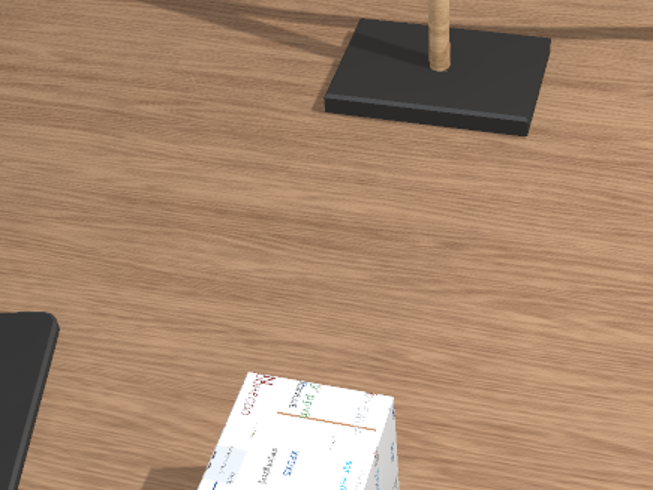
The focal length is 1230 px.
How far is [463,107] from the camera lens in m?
0.750

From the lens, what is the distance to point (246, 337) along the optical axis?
2.125 ft

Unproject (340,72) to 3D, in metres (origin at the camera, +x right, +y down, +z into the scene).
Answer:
(0.009, -0.108, 0.785)

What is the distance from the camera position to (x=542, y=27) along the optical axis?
0.830 m

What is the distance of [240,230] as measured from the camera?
708mm

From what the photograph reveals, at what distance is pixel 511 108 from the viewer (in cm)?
74.6

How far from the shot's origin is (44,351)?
64.1 cm

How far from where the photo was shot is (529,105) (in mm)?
747

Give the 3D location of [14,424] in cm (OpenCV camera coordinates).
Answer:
(-15.2, 8.8, 60.7)

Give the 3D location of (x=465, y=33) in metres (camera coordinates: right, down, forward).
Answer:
(0.090, -0.137, 0.805)

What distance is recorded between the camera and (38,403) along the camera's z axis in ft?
2.036

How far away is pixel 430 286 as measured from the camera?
2.178ft
